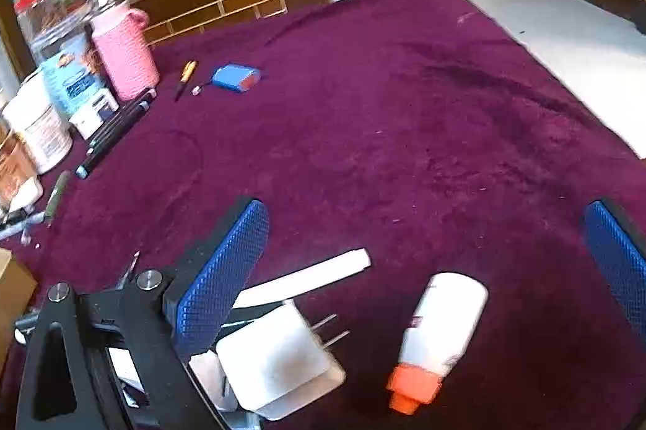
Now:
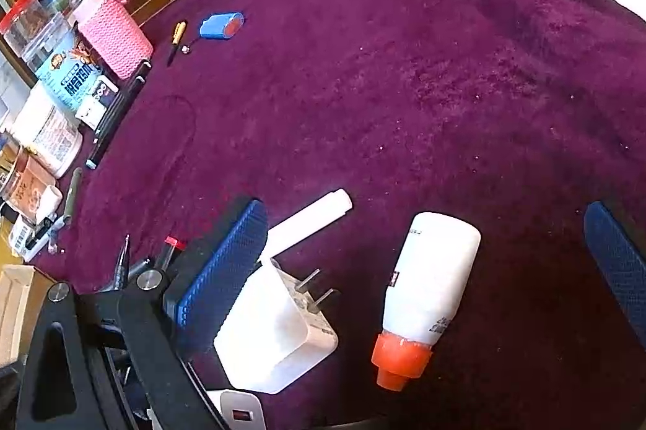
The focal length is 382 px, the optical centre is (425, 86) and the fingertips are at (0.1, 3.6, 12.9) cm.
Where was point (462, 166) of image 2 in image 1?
[467, 242]
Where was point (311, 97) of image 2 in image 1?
[328, 165]
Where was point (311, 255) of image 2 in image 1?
[328, 301]
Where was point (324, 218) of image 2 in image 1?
[342, 271]
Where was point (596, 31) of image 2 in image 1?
[585, 147]
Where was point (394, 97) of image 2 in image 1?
[410, 179]
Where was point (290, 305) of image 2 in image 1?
[306, 340]
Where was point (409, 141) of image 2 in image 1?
[422, 217]
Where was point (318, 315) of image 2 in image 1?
[328, 354]
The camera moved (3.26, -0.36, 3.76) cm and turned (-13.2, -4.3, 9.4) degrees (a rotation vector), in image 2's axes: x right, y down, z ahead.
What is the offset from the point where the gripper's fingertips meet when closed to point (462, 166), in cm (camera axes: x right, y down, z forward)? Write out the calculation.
In image 1: (467, 242)
Lens distortion: too large to triangulate
Depth by eye ~ 17.9 cm
Right of the camera = (x - centre x) * depth / focal length = (462 - 425) * 17.9 / 382 = 1.7 cm
Down from the camera = (y - centre y) * depth / focal length = (166 - 86) * 17.9 / 382 = 3.7 cm
Offset = (right, down, depth) - fingertips = (1.7, 3.7, 17.9) - (0.1, 3.6, 12.9) = (1.6, 0.1, 5.0) cm
Between the fingers? no
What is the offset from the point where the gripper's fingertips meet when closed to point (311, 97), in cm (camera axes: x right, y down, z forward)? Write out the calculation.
In image 1: (328, 165)
Lens distortion: small
With the camera's turn undone = (328, 165) rotated by (13.2, 4.3, -9.4) degrees = (366, 88)
Parallax in x = 366 - 311 = 55 px
Pixels from centre = 366 - 425 = -59 px
Depth = (focal length * move right - pixels from centre * move ahead) / parallax = (382 * 3.26 - (-59) * 3.76) / 55 = (1245.32 - (-221.84)) / 55 = 1467.16 / 55 = 26.7 cm
Right of the camera ~ -8.3 cm
Down from the camera ~ 0.8 cm
Offset = (right, down, depth) - fingertips = (-8.3, 0.8, 26.7) - (0.1, 3.6, 12.9) = (-8.4, -2.8, 13.8) cm
Between the fingers? no
